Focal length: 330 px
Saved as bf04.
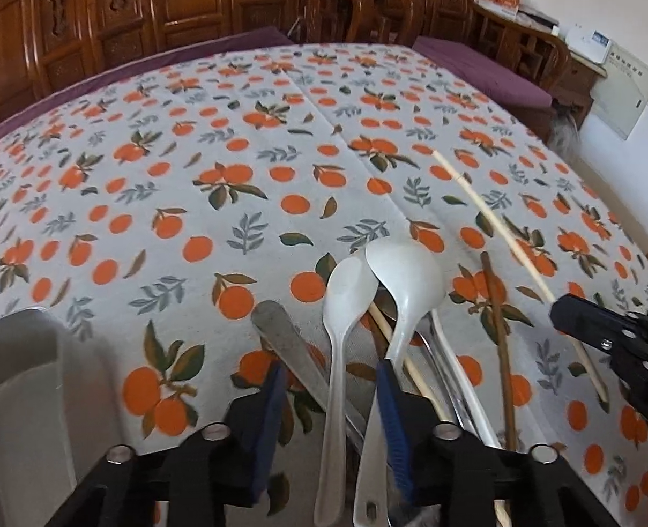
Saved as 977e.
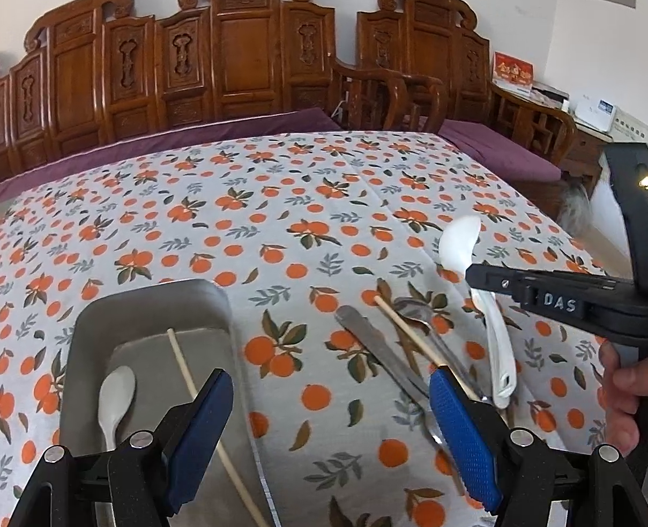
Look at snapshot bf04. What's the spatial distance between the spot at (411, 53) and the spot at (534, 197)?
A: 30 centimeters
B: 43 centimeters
B
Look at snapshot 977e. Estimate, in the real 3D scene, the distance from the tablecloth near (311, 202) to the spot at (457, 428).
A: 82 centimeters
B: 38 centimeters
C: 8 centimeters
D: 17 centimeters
B
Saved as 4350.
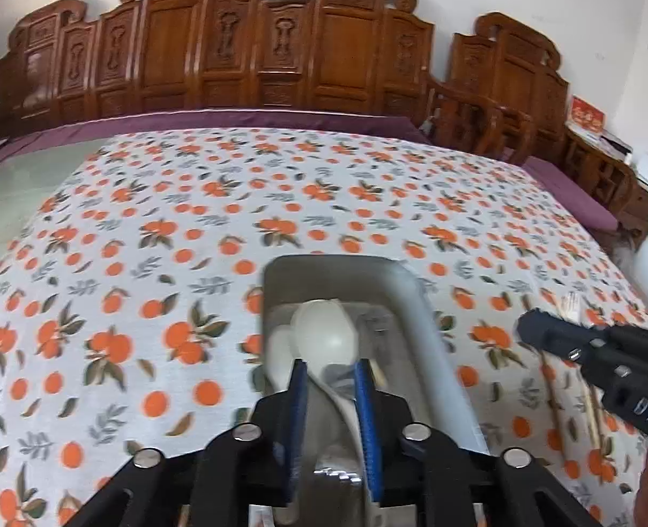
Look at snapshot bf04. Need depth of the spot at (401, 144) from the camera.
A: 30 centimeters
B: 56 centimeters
A
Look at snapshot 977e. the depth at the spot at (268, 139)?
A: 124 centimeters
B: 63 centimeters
B
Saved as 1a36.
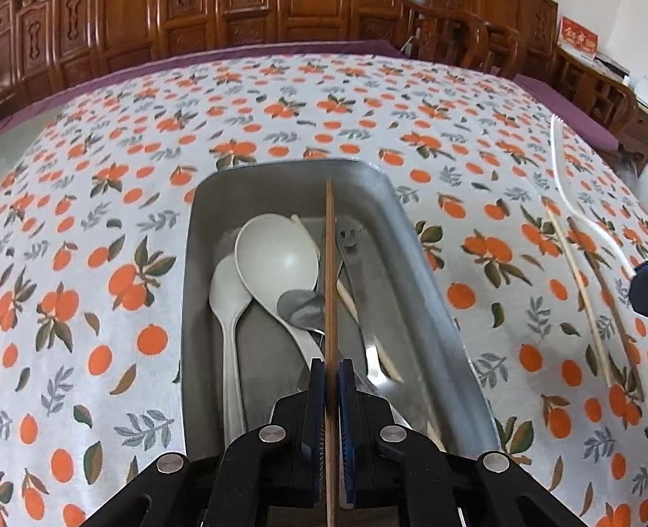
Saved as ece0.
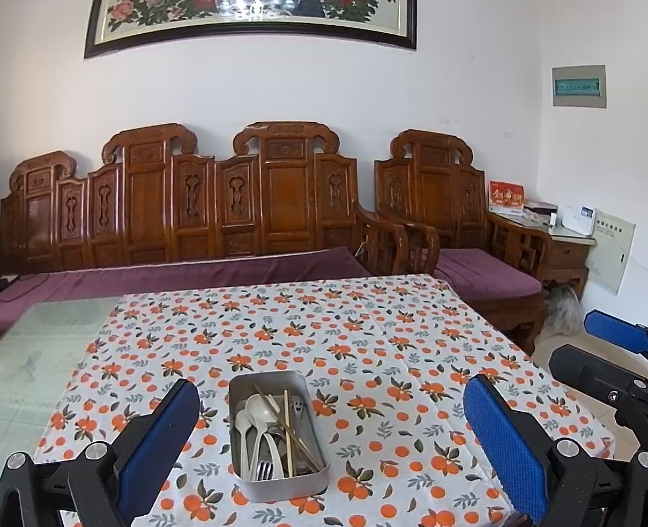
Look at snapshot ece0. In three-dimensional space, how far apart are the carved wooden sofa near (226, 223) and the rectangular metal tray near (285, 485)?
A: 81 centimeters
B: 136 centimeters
B
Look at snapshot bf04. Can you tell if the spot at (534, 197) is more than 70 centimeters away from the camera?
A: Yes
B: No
B
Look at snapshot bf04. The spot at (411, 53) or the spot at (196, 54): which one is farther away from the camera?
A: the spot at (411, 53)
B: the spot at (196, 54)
B
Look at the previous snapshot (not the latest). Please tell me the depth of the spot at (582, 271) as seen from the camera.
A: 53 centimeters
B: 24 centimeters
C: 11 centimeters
B
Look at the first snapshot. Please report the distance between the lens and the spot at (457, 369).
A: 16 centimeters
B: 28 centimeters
A
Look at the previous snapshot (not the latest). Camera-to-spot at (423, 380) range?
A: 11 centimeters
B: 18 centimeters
B
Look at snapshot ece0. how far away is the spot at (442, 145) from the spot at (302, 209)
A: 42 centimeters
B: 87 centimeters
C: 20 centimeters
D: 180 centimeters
B
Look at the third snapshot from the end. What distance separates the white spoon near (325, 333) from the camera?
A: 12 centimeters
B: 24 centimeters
B
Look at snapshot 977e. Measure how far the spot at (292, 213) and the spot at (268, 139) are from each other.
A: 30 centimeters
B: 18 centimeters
A
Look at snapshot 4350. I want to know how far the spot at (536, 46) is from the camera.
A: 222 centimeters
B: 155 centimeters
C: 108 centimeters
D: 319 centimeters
C
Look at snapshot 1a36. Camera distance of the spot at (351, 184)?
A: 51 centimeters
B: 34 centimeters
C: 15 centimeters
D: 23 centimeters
D
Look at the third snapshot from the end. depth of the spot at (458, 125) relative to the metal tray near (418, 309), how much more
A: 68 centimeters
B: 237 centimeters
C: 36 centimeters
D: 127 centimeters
A
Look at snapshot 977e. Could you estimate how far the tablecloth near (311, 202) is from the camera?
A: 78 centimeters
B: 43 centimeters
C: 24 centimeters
B
